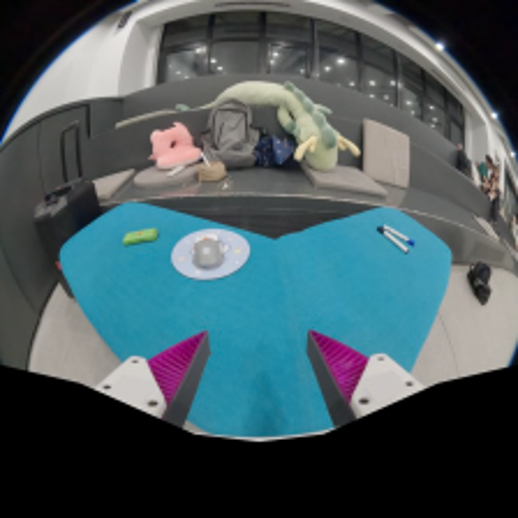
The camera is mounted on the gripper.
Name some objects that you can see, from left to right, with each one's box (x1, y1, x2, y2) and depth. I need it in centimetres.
1. beige cushion: [92, 169, 134, 201], 88.4 cm
2. green object: [123, 229, 157, 245], 52.0 cm
3. beige cushion: [134, 164, 197, 187], 93.8 cm
4. pink plush pillow: [150, 123, 201, 169], 106.7 cm
5. tan pouch: [197, 162, 227, 183], 92.5 cm
6. green dragon plush toy: [199, 81, 361, 171], 90.2 cm
7. gray backpack: [201, 99, 259, 169], 100.1 cm
8. beige cushion: [301, 160, 388, 197], 103.0 cm
9. beige cushion: [363, 120, 409, 187], 110.4 cm

